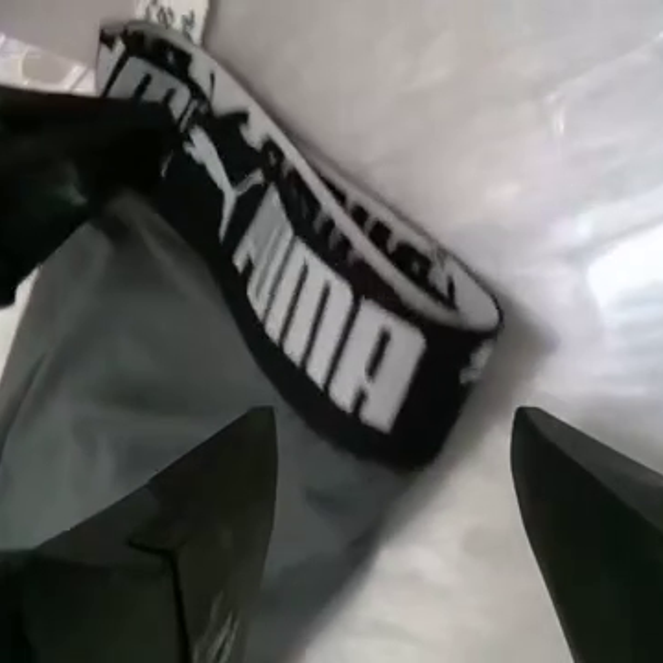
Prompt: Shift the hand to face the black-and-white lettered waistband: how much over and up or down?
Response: 0.3 centimetres to the left and 1.1 centimetres up, roughly.

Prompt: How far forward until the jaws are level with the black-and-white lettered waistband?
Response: Around 3.2 centimetres forward.

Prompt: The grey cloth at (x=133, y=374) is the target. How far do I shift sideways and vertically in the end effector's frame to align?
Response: Aligning the claw with the grey cloth at (x=133, y=374) in the tool frame takes 8.2 centimetres to the left and 3.1 centimetres down.

